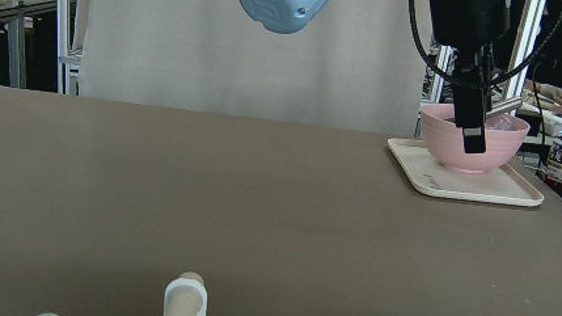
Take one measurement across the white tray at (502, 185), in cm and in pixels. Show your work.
Physical span: about 25.7 cm
Edges: (398, 161), (542, 200)
Apparent span = sqrt((542 - 398)^2 + (200 - 161)^2) = 149 px
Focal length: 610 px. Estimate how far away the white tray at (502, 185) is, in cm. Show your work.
Distance = focal length * physical span / apparent span = 610 * 25.7 / 149 = 105.2 cm
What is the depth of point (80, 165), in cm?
92.1
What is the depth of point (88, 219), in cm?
74.8
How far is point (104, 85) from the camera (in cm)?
189.9
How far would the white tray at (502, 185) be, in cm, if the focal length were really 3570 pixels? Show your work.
Distance = focal length * physical span / apparent span = 3570 * 25.7 / 149 = 615.8 cm
